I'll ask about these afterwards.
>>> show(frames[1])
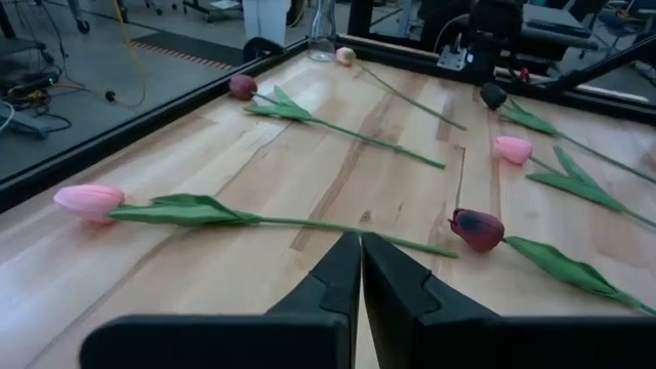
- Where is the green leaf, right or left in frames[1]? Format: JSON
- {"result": "right"}
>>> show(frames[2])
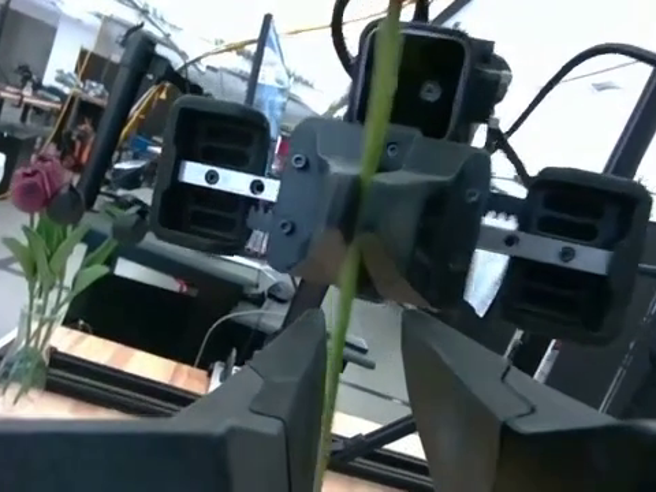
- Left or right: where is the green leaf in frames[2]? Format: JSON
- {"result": "left"}
